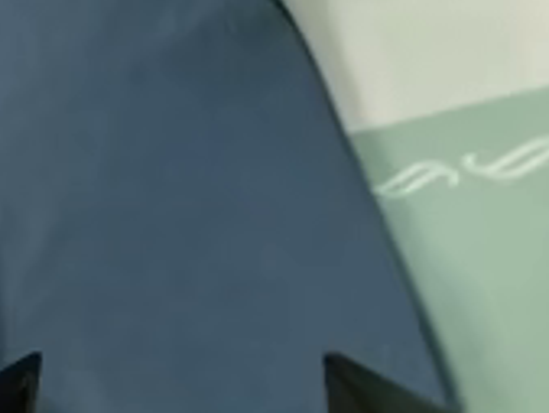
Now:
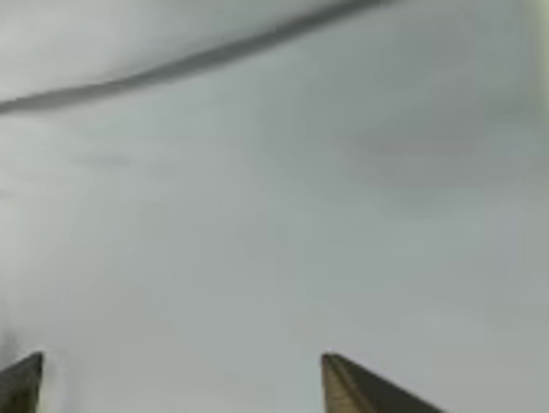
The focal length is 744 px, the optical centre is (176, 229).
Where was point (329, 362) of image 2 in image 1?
on the gripper
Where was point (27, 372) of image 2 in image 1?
on the gripper
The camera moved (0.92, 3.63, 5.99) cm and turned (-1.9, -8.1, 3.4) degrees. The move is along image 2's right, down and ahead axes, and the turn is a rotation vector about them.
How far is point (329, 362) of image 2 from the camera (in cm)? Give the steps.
Same point in image 1: it moves with the camera, so can't triangulate
Depth ≈ 19.1 cm
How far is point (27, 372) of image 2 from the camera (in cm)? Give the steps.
Same point in image 1: it moves with the camera, so can't triangulate
Depth ≈ 18.0 cm
